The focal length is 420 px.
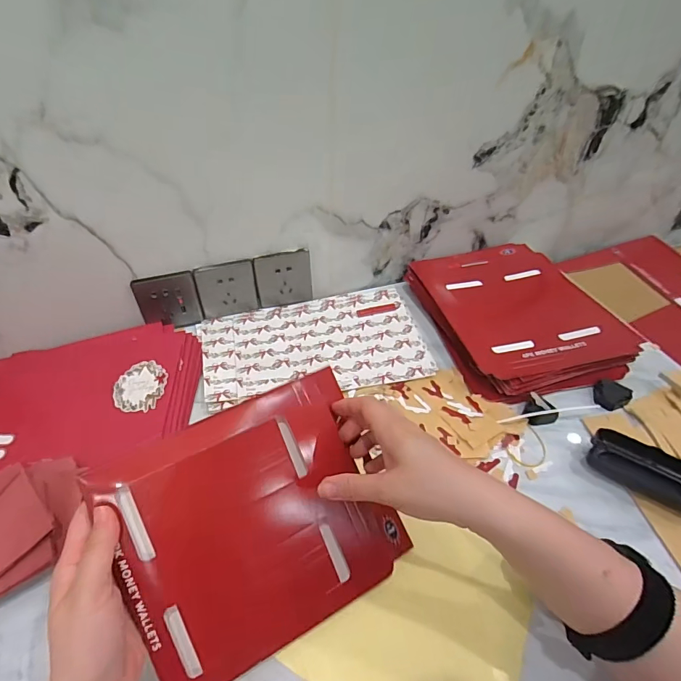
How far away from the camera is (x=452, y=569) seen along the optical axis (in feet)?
1.303

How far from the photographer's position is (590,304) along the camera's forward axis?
2.106ft

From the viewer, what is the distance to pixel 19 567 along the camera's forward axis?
363 mm

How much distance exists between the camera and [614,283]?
853 mm

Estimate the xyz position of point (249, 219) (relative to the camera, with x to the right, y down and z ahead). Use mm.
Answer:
(-123, -162, 566)

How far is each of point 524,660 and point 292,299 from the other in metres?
0.515

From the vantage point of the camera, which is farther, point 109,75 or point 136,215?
point 136,215

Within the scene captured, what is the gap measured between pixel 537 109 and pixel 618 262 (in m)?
0.378

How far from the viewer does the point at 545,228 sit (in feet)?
2.519

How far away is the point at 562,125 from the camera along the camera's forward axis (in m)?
0.645

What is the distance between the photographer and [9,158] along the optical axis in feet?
1.429

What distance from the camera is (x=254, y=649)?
1.093 ft

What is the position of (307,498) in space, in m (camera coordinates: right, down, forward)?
(-0.030, 0.139, 0.369)

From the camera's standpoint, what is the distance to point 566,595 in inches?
11.75

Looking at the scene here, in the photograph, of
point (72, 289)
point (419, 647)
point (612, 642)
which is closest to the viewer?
point (612, 642)

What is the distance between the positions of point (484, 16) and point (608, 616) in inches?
23.81

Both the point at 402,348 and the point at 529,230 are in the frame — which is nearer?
the point at 402,348

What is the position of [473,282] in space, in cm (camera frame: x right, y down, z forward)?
(20.0, -8.7, 66.0)

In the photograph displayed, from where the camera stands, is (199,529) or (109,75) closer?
(199,529)

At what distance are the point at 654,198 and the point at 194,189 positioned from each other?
83.8 cm

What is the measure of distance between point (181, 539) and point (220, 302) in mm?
383

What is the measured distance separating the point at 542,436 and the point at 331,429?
0.928ft

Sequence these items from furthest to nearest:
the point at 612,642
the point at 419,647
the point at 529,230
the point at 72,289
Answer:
the point at 529,230 > the point at 72,289 > the point at 419,647 > the point at 612,642
